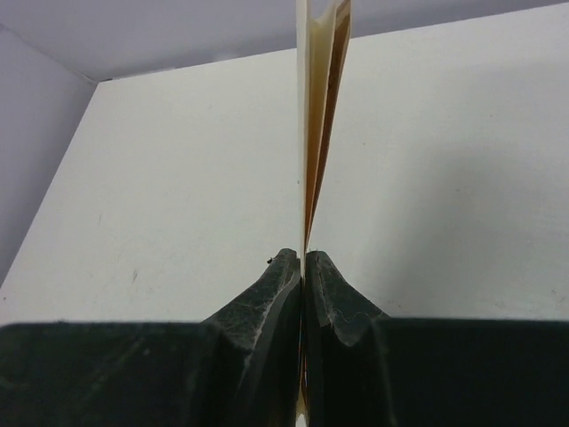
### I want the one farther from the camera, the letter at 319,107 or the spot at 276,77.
The spot at 276,77.

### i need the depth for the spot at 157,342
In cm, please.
3 cm.

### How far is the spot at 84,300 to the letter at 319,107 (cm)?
36 cm.

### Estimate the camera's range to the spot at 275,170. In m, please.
0.29 m.

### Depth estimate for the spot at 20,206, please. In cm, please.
58 cm.

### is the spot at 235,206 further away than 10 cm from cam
Yes.

